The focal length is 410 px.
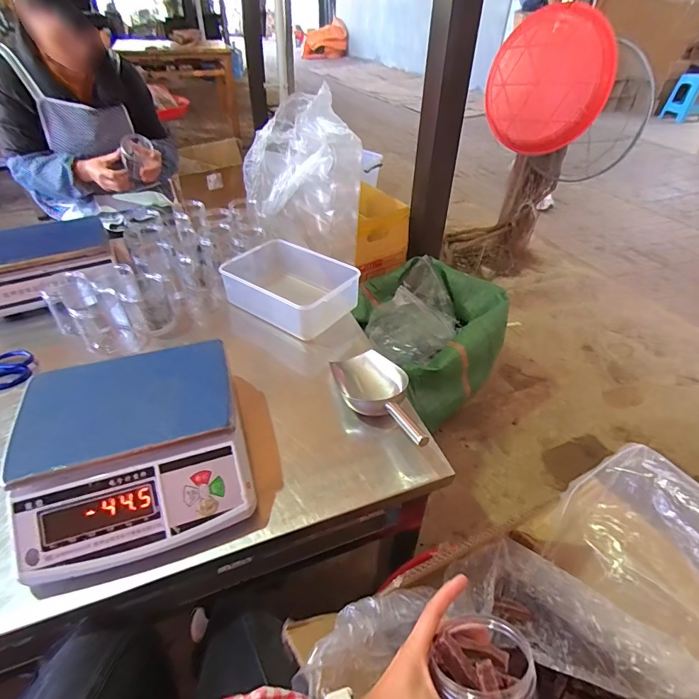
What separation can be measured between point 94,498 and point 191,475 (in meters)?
0.109

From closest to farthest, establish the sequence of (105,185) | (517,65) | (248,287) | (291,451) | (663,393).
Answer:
(291,451)
(248,287)
(105,185)
(663,393)
(517,65)

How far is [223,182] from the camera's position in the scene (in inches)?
83.89

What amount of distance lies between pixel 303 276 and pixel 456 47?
0.792 metres

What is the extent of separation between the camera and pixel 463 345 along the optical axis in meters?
1.142

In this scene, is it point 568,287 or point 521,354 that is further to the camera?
point 568,287

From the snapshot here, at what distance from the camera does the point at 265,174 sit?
1356mm

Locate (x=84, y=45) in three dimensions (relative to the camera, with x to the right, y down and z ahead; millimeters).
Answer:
(-731, -838, 1119)

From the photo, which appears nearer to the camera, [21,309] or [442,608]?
[442,608]

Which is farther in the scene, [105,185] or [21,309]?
[105,185]

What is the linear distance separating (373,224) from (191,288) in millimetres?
749

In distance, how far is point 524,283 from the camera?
2106 mm

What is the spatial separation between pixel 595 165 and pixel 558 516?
5.465 ft

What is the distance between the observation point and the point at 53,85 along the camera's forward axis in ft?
3.694

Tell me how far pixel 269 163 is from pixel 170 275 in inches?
25.92

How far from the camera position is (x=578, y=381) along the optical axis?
152.8 centimetres

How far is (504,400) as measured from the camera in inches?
56.94

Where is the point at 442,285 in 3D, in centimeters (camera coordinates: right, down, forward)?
(31.5, -21.7, 137.3)

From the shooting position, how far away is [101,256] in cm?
93.4

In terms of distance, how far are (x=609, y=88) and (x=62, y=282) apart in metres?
1.919

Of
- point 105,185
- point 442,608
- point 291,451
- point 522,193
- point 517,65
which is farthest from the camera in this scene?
point 522,193

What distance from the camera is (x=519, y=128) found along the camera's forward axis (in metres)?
1.767

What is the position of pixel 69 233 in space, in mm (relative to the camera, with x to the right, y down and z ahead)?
(-753, -311, 1092)
